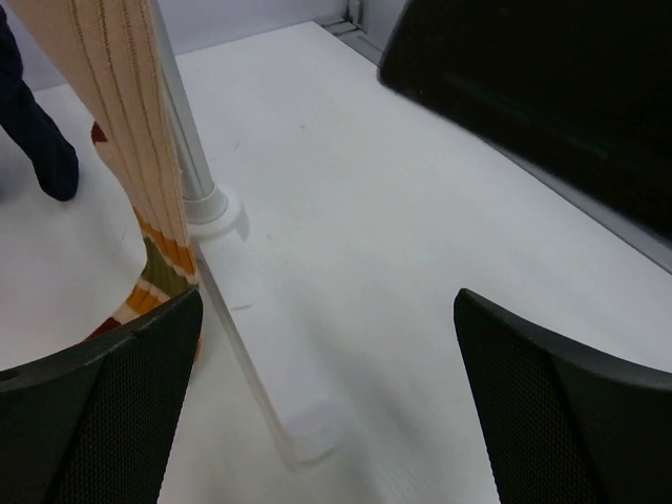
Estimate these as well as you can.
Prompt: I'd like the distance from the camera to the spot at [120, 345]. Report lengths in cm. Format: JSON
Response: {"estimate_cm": 9.4}

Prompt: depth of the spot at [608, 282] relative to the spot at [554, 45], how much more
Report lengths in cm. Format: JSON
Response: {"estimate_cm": 26.2}

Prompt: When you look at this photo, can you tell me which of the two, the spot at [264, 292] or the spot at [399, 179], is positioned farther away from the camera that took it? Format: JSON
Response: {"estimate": "spot at [399, 179]"}

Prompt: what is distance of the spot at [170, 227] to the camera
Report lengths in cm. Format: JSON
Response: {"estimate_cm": 20.4}

